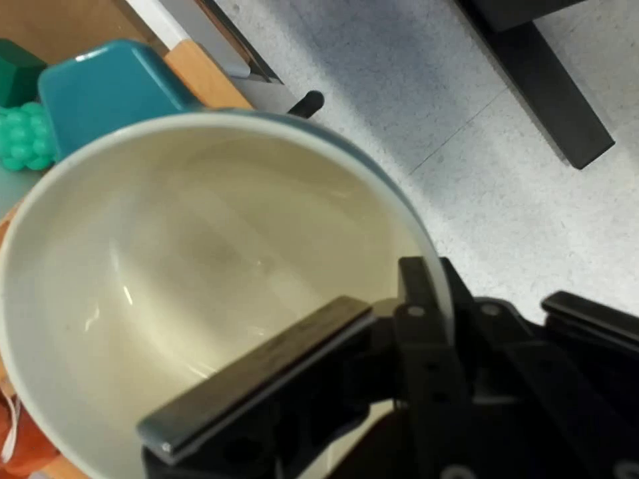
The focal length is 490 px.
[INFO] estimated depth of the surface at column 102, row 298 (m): 0.191
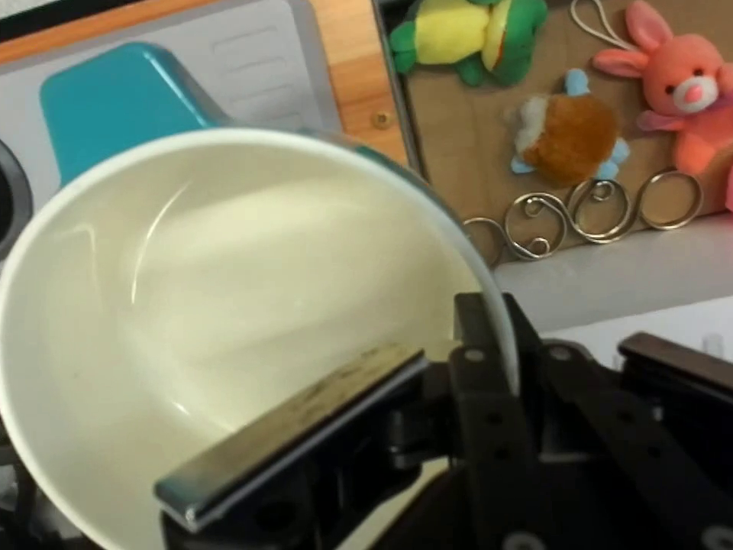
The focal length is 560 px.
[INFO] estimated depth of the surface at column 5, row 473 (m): 0.254
